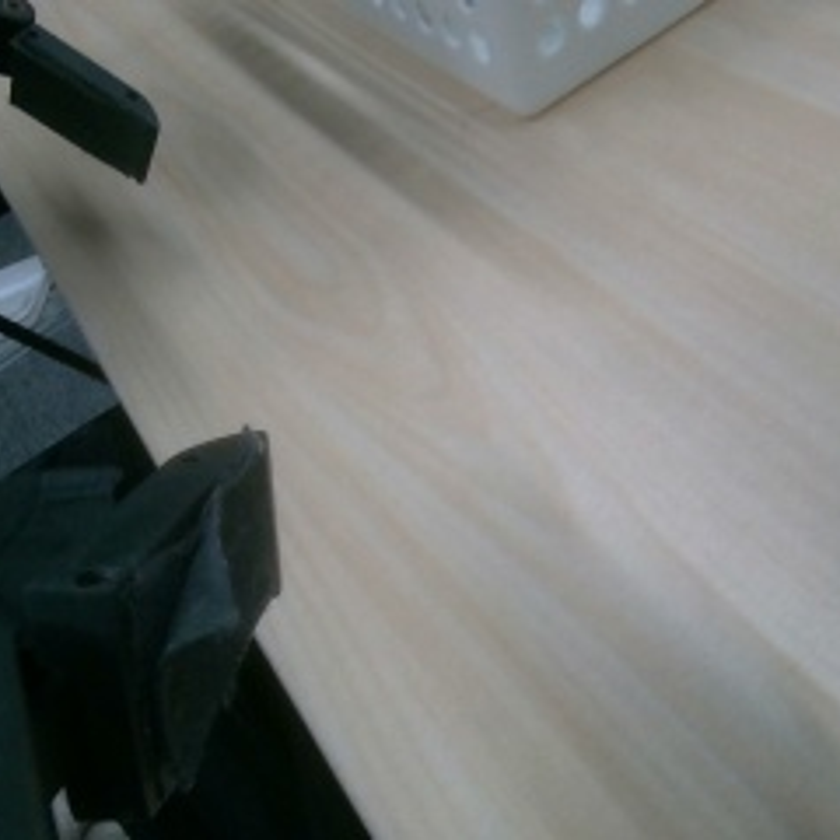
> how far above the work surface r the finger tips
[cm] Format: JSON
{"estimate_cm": 4.4}
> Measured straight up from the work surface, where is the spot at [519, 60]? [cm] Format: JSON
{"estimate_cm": 2.1}
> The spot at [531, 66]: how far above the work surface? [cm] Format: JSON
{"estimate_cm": 1.7}
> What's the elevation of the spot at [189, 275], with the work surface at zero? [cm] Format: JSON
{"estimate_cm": 0.0}
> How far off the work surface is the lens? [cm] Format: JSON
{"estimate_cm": 14.1}
